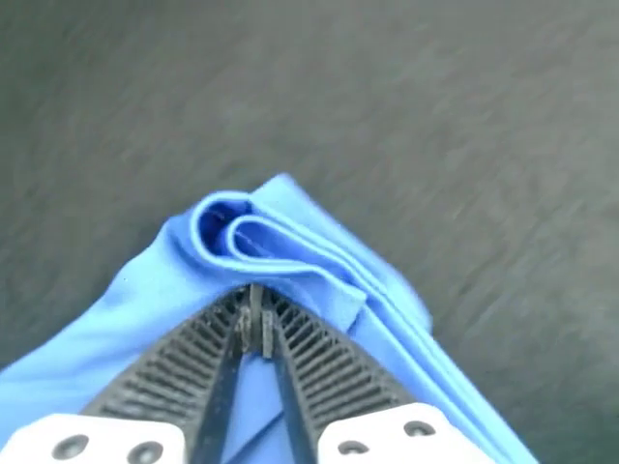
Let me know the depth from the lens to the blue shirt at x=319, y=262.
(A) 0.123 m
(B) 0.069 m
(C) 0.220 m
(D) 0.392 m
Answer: A
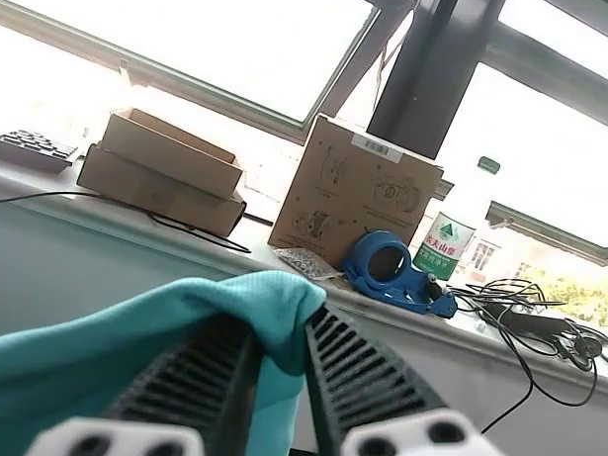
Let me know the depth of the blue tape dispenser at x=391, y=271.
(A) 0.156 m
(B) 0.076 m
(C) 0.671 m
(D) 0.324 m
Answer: C
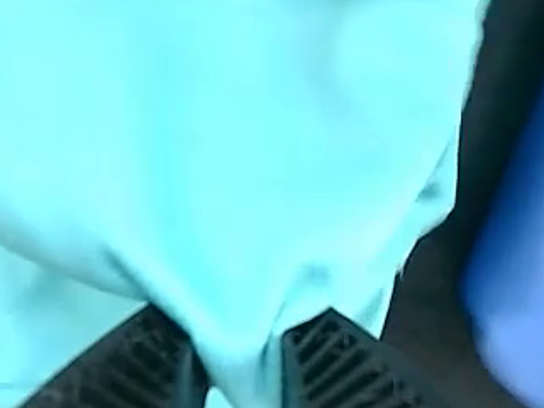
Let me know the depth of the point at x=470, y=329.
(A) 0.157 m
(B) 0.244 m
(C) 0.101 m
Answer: B
